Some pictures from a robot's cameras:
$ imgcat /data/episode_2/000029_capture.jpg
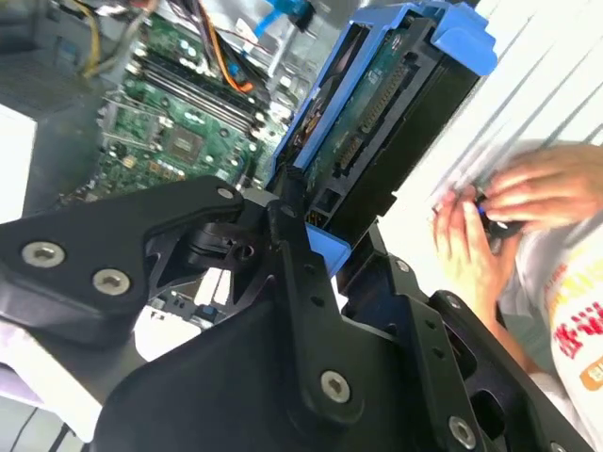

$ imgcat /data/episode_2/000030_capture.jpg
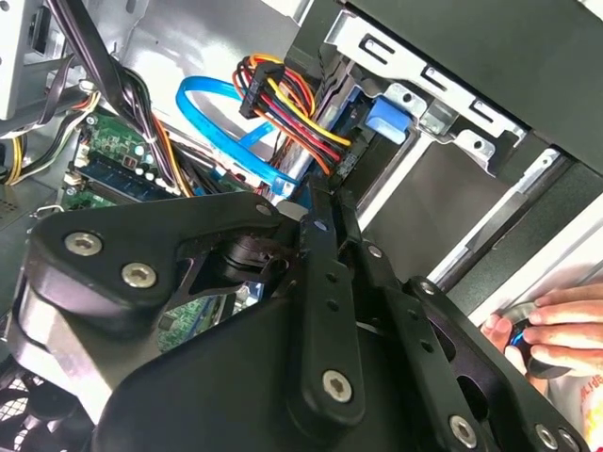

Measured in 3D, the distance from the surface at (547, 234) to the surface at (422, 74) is 8.4 centimetres.
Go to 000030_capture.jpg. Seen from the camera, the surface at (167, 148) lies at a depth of 24.9 centimetres.
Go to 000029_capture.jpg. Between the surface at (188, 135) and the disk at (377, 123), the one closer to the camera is the disk at (377, 123).
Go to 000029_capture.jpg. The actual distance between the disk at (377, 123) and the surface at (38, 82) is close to 38.8 centimetres.
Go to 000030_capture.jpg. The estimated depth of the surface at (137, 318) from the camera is 6.6 centimetres.
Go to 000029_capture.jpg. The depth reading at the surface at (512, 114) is 44.5 centimetres.
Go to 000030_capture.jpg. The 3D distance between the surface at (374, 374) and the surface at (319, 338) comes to 1.7 centimetres.
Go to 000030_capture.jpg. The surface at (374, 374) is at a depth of 7.8 centimetres.
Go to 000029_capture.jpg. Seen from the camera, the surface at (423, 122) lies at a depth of 10.7 centimetres.
